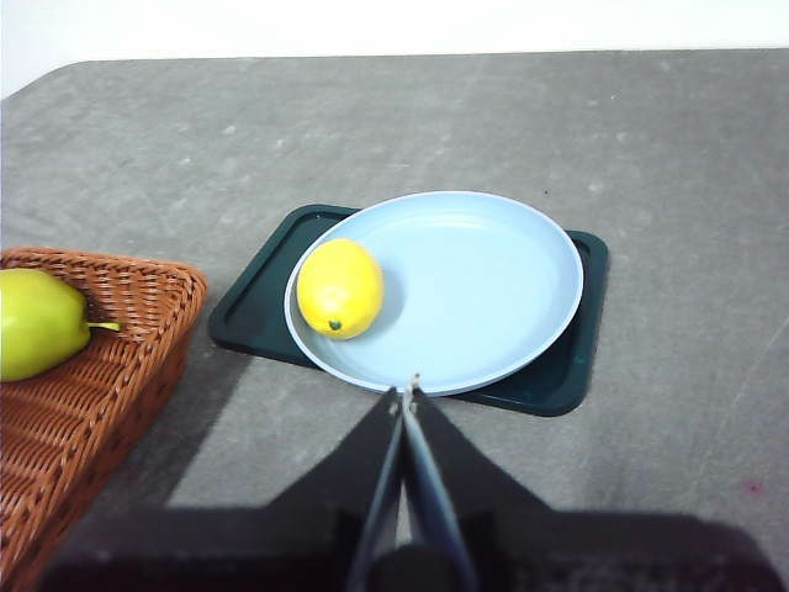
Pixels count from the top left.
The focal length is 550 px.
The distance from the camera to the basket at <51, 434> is 34.9 cm.
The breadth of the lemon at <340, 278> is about 6.1 cm.
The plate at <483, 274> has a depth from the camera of 39.5 cm.
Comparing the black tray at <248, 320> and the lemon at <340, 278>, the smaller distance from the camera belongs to the lemon.
